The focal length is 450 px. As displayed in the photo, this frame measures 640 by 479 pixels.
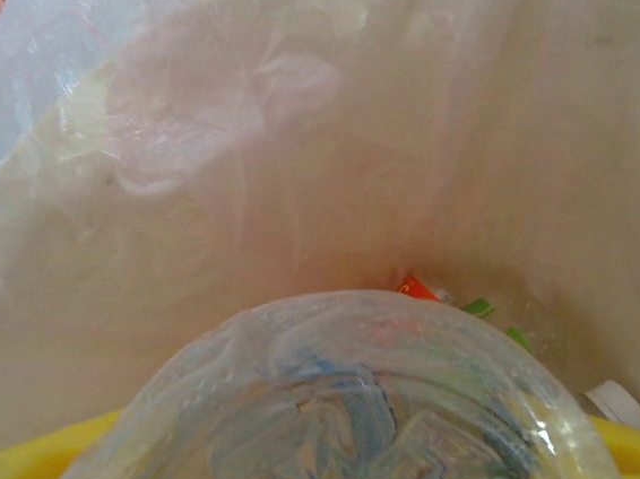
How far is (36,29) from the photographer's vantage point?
118 mm

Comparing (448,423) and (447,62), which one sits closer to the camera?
(448,423)

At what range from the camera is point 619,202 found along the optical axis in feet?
0.455

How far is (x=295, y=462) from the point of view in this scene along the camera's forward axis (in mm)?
68

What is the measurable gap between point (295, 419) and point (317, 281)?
0.213 metres

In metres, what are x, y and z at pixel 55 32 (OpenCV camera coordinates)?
(-0.069, -0.054, 0.118)

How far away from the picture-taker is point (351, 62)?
0.430 feet

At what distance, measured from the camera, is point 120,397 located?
195 mm

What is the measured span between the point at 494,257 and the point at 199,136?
17.5 cm

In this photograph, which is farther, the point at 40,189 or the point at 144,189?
the point at 144,189

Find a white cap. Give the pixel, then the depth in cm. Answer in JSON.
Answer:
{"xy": [617, 403], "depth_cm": 21.7}

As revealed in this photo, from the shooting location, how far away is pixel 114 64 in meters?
0.122

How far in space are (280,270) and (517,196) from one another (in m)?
0.130

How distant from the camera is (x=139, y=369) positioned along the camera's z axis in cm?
20.2

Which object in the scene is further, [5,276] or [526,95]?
[5,276]

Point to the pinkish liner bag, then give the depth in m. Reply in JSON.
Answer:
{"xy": [311, 149], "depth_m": 0.175}

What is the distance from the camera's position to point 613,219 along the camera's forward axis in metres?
0.148

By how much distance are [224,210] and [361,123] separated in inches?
2.75

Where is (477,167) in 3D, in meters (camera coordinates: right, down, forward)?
(0.061, -0.028, 0.171)
